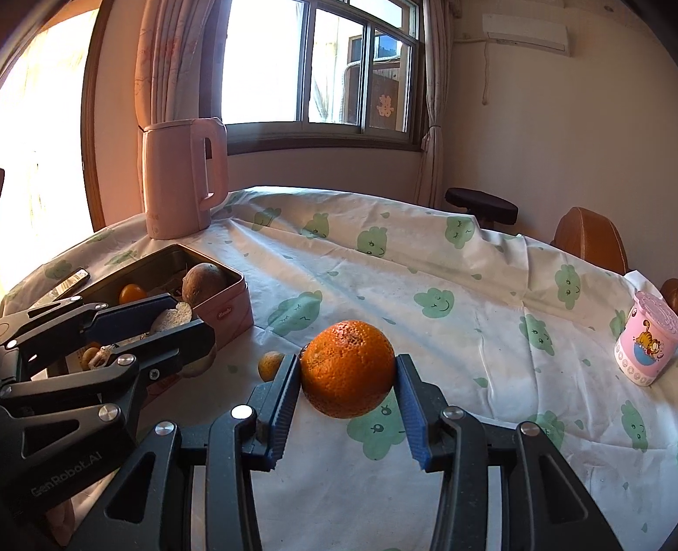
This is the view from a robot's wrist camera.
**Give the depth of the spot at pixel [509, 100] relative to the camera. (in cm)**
157.1 cm

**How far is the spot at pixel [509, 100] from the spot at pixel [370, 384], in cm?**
257.8 cm

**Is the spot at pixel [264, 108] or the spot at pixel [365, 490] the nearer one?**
the spot at pixel [365, 490]

